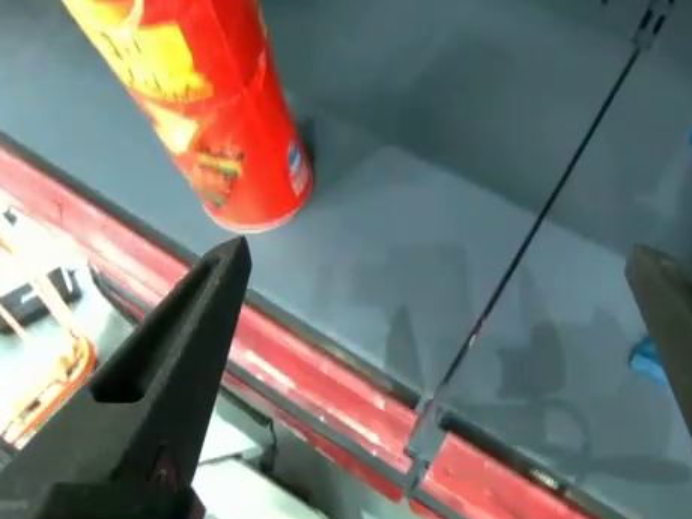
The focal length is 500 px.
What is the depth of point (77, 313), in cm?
98.1
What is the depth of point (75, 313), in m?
0.98
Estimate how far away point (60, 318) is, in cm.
93.3
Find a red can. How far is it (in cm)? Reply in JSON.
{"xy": [184, 47], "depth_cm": 17.3}
